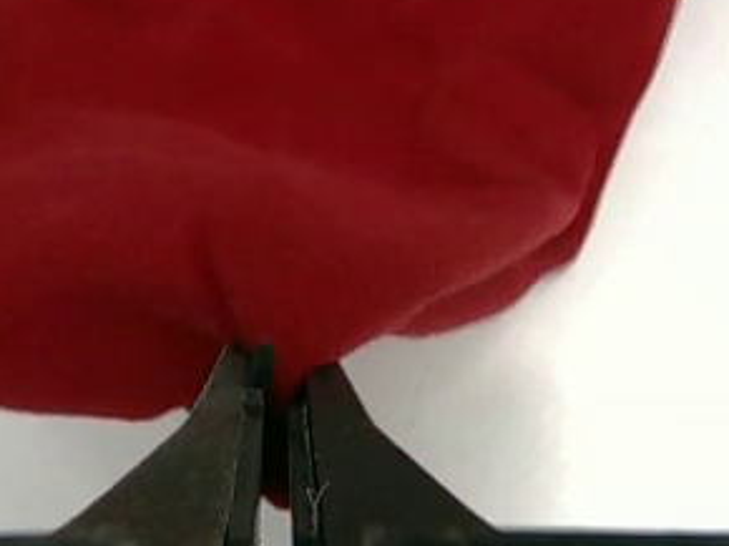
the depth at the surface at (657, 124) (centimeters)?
About 32.2 cm
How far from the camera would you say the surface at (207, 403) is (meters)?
About 0.115 m
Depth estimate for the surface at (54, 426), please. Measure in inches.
About 13.2 in
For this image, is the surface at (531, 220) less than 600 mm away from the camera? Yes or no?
Yes
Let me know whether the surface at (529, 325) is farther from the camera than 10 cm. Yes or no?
Yes
